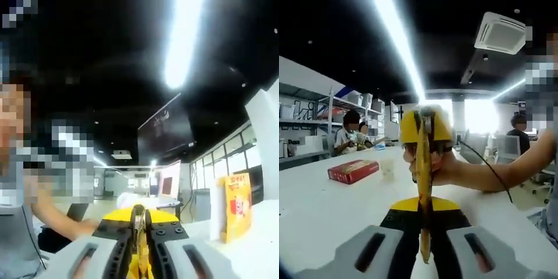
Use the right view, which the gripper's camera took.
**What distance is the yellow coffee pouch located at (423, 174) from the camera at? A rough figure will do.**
10 cm

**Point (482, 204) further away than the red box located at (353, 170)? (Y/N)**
N

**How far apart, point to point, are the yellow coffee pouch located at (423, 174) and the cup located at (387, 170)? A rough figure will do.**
42 cm

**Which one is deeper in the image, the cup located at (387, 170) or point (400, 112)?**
Point (400, 112)

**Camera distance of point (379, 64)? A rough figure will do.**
263 cm

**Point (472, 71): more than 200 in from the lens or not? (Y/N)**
N

